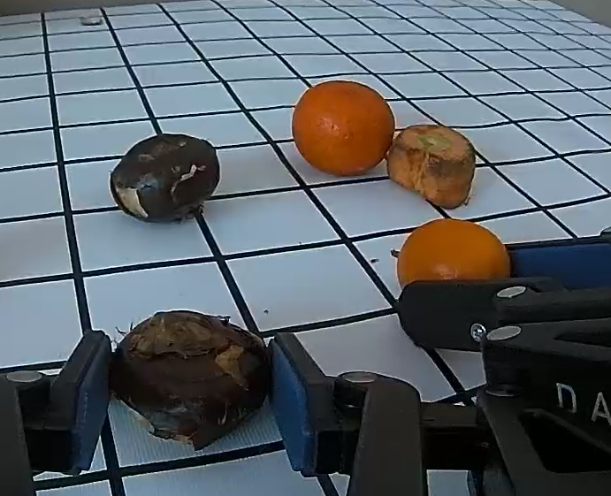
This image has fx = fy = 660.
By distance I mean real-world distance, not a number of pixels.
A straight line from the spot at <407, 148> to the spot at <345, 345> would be four inches long.
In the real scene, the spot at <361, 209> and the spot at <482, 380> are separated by four inches, point to point.
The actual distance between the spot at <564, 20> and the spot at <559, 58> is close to six inches.
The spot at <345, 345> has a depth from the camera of seven inches.
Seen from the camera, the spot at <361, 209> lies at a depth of ten inches.
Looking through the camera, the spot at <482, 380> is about seven inches away.
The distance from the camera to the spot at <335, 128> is ten inches.
